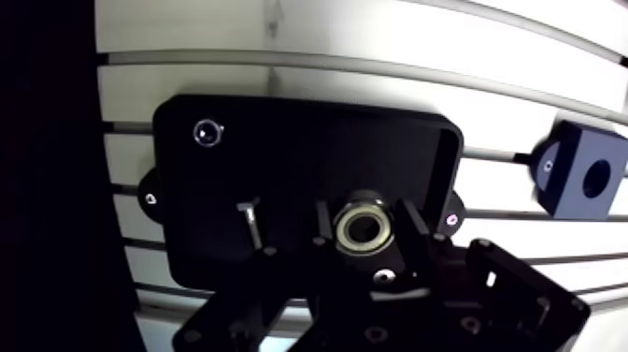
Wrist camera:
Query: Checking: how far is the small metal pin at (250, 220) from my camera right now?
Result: 0.244 metres
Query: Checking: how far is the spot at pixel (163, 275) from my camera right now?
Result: 0.288 metres
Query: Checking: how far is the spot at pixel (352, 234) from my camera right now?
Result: 0.189 metres
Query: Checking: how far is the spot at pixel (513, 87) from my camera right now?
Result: 0.222 metres
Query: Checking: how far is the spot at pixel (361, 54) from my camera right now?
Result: 0.210 metres
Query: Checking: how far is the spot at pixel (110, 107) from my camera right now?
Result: 0.224 metres
